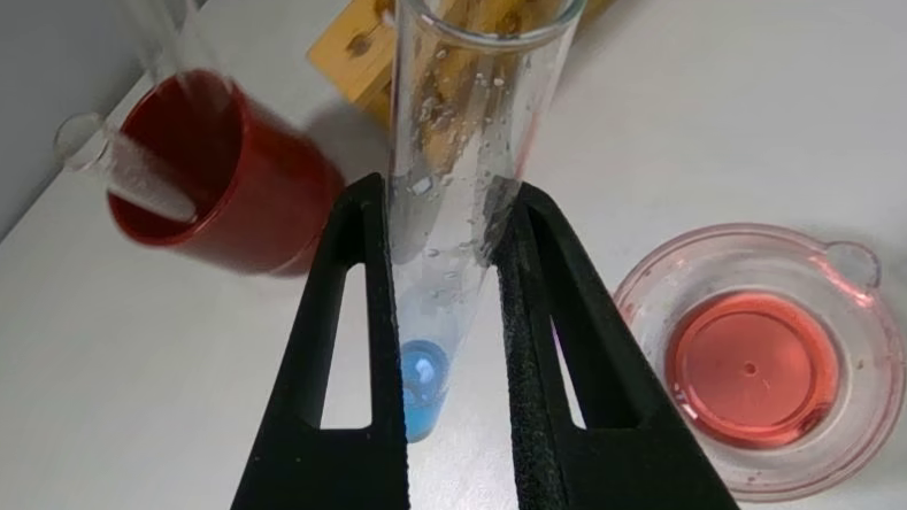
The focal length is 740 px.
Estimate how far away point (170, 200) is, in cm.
27.5
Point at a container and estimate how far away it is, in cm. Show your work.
Pixel: (873, 393)
Endpoints: (720, 224), (869, 464)
Span in pixels = sqrt((869 - 720)**2 + (464 - 224)**2) = 282 px
Physical span ~ 9.2 cm
Depth = focal length * physical span / span in pixels = 740 * 9.2 / 282 = 24.1 cm
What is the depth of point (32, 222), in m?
0.50
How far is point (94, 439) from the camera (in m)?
0.42
